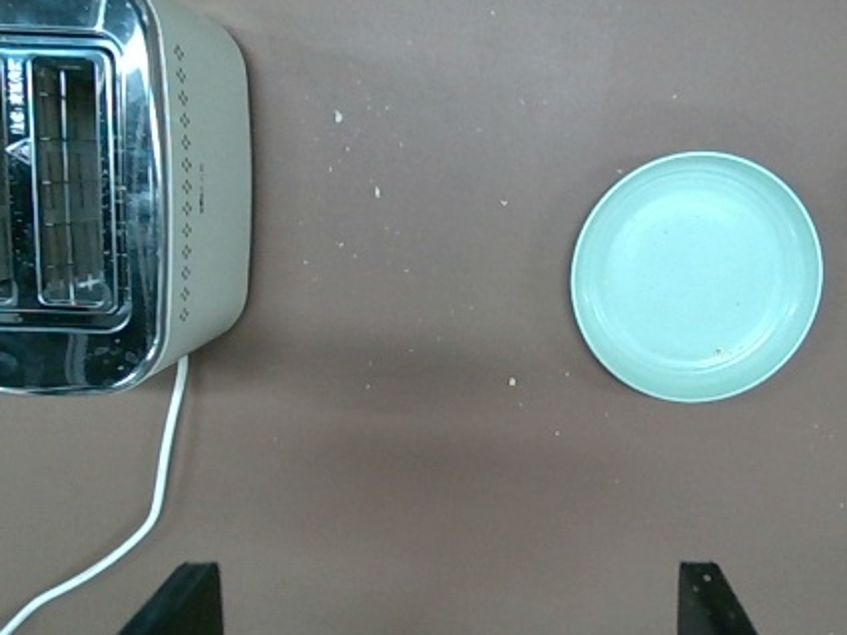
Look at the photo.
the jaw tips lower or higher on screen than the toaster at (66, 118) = Lower.
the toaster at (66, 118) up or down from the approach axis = Up.
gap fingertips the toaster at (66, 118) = 40.0 cm.
